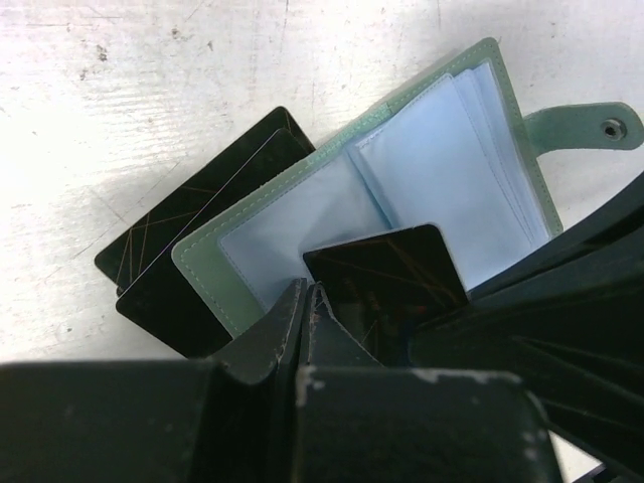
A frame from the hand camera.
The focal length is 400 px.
Where along the depth axis is the open card holder at pixel column 292, row 221, counting from the camera?
a: 8.4 cm
b: 26.3 cm
c: 14.9 cm
c
Estimate, in the real 3D scene, the distance from the credit card at pixel column 387, row 272 to pixel column 297, row 318.
a: 4.0 cm
b: 5.6 cm
a
Please tell me the depth of the credit card at pixel column 387, row 272 as seen from the camera.
a: 13.1 cm
b: 20.6 cm
a
Depth of pixel column 112, row 186 from the viewer?
a: 5.8 cm
b: 12.8 cm
c: 61.5 cm
d: 28.0 cm
b
Can you tell if pixel column 377, row 344 is closer to the camera than pixel column 474, row 154?
a: Yes
b: No
a
Who is nearer to the camera, pixel column 578, row 442 or pixel column 521, row 199?
a: pixel column 521, row 199
b: pixel column 578, row 442
b
Please report the distance between the lens and pixel column 623, row 331.
a: 4.7 cm
b: 8.7 cm
c: 16.3 cm
b
